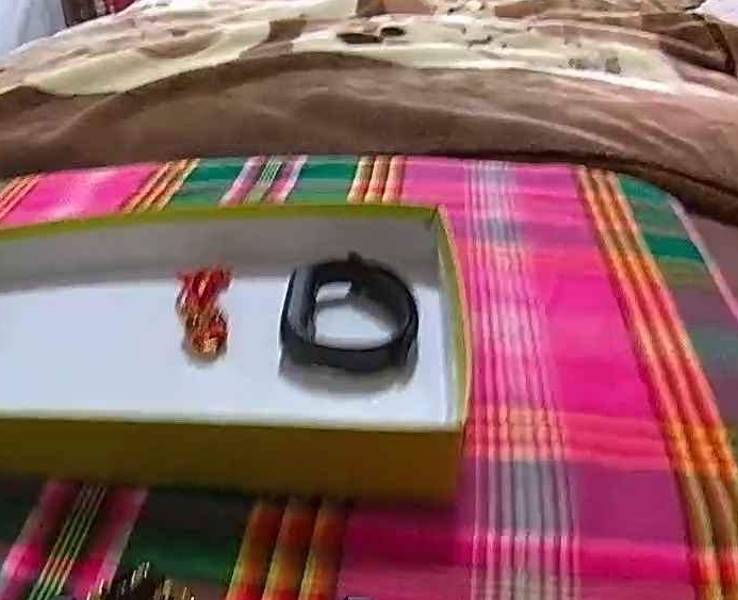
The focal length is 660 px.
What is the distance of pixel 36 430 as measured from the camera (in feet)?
0.620

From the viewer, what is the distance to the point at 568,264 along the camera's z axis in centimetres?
32.7

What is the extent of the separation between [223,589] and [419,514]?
0.065 meters

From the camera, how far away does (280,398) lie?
23.9 cm

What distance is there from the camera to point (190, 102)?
0.798 metres

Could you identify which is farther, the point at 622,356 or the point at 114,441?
the point at 622,356

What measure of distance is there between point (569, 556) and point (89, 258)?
0.269m

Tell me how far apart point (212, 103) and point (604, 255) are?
23.53 inches

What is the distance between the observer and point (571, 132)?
2.363 feet

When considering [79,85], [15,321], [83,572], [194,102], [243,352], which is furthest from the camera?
[79,85]

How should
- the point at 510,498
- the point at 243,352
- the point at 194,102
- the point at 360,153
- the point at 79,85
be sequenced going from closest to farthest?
the point at 510,498 → the point at 243,352 → the point at 360,153 → the point at 194,102 → the point at 79,85

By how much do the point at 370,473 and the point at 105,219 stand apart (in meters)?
0.206

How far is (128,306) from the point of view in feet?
0.970

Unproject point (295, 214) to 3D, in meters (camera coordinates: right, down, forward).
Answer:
(-0.034, -0.041, 0.313)

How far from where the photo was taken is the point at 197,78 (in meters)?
0.839

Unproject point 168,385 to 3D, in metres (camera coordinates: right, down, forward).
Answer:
(-0.078, 0.033, 0.246)

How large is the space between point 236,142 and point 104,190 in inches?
13.17

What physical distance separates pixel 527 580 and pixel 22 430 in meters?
0.167

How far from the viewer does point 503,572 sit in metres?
0.178

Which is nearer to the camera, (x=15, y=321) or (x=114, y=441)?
(x=114, y=441)

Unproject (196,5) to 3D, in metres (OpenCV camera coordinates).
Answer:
(-0.387, -0.774, 1.534)

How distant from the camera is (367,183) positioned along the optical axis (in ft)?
1.346
